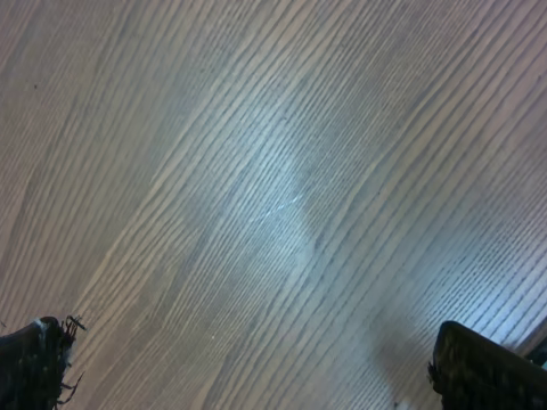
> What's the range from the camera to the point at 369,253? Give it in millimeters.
Maybe 338 mm.
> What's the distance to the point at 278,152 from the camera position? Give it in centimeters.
Looks like 34.2 cm.
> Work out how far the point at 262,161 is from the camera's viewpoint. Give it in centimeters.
The camera is 34.6 cm from the point at 262,161.
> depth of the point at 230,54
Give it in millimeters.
That's 341 mm.
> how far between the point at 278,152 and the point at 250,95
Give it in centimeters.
Somewhere around 5.9 cm.
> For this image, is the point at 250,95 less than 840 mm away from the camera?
yes
